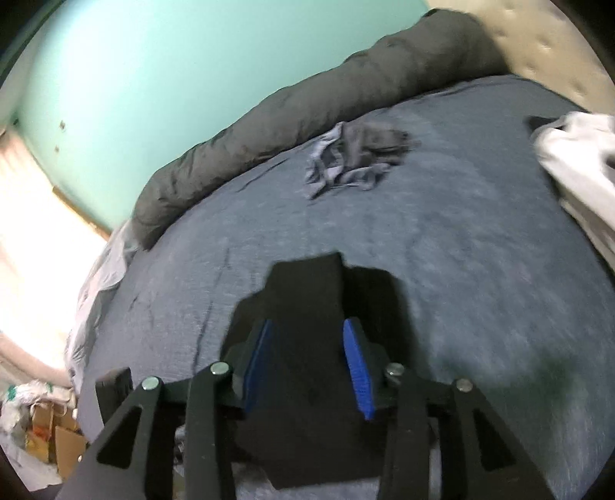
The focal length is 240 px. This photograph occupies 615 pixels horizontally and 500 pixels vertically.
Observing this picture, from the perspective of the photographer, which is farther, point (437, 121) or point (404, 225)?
point (437, 121)

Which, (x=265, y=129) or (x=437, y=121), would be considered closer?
(x=437, y=121)

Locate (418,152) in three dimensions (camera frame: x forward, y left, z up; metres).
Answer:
(0.371, -0.207, 0.205)

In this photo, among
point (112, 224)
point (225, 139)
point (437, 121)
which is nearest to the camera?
point (437, 121)

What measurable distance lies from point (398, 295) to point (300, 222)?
0.821ft

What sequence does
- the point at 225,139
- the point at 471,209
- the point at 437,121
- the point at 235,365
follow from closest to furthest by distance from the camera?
the point at 235,365 → the point at 471,209 → the point at 437,121 → the point at 225,139

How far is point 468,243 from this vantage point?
226 mm

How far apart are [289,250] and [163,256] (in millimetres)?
655

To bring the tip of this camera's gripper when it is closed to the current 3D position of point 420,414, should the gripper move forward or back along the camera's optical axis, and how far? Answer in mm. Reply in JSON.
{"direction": "back", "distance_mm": 74}

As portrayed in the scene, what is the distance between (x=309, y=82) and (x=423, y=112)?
421mm

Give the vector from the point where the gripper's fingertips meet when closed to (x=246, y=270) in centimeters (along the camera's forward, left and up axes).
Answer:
(31.1, 11.7, 2.0)

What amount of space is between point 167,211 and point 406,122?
1.00m

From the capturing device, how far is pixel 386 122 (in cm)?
50.6

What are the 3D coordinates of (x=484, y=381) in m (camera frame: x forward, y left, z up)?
(0.142, -0.153, -0.103)

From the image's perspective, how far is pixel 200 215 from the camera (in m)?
0.81

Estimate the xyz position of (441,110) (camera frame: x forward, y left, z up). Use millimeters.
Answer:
(411, -323, 365)

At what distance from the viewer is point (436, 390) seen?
6.9 cm

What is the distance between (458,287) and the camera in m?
0.21

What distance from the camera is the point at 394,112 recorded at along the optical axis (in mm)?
517

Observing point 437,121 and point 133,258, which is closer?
point 437,121

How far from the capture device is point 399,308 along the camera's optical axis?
23.6 cm

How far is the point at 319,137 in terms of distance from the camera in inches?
26.66

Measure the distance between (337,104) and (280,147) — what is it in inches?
9.73

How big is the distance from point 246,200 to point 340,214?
0.38m

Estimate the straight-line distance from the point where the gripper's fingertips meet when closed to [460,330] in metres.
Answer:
0.16

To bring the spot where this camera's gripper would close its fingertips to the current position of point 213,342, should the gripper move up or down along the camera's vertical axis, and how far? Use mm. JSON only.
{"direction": "down", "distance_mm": 101}

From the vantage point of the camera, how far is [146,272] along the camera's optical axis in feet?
2.68
